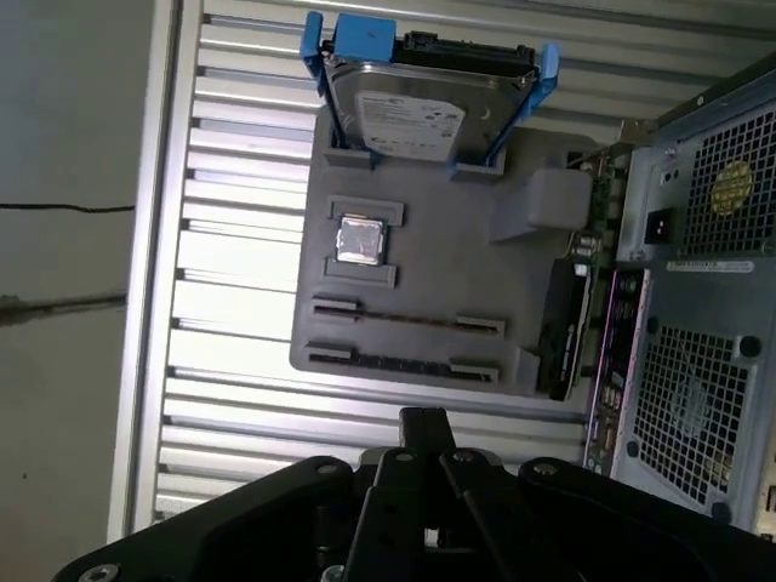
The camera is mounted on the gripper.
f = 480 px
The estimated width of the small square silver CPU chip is 3 cm.
